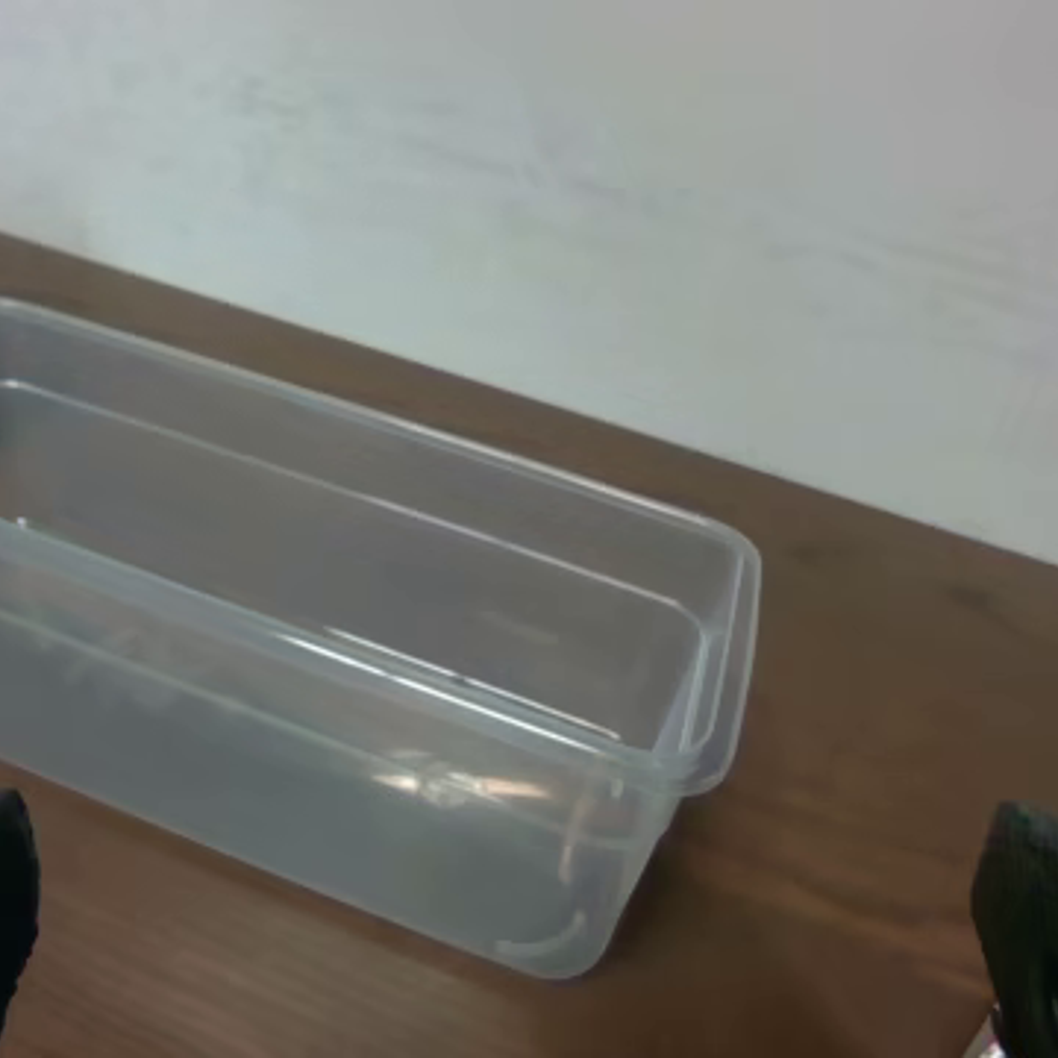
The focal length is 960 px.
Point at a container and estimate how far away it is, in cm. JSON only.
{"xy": [195, 553], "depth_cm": 39.1}
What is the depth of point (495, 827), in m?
0.249
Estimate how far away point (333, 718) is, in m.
0.244
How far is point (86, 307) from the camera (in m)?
0.629
